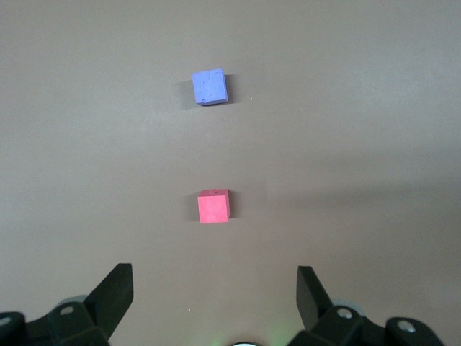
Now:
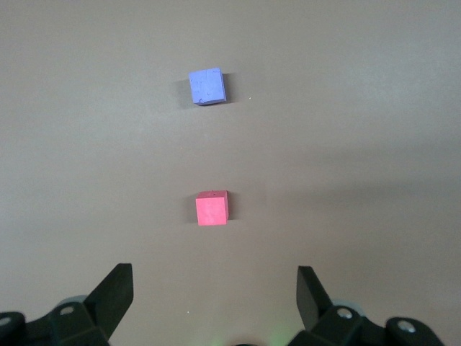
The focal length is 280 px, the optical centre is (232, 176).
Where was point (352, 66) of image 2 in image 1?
[351, 68]
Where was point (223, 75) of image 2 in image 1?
[225, 76]
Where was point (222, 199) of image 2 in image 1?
[224, 197]
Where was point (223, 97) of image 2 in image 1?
[225, 98]
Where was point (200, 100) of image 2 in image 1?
[203, 100]
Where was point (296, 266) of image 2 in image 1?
[296, 265]
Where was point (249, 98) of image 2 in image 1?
[250, 98]
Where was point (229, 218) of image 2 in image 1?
[230, 217]
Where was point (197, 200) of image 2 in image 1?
[199, 198]
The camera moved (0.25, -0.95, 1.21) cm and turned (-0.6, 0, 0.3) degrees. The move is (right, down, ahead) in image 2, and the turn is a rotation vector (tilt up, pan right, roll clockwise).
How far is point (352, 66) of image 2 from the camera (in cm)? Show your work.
Match in image 1: (351, 68)
Lens distortion: small
Without the rotation = (351, 68) rotated by (0.6, 0, -0.3) degrees = (351, 64)
Disparity in y = 64 - 66 = -2 px, too small to triangulate
Depth by eye ~ 56.6 cm
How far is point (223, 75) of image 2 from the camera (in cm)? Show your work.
Match in image 1: (225, 76)
Lens distortion: small
Without the rotation = (225, 76) rotated by (0.6, 0, -0.3) degrees = (224, 73)
Disparity in y = 73 - 75 = -2 px, too small to triangulate
Depth by eye ~ 58.3 cm
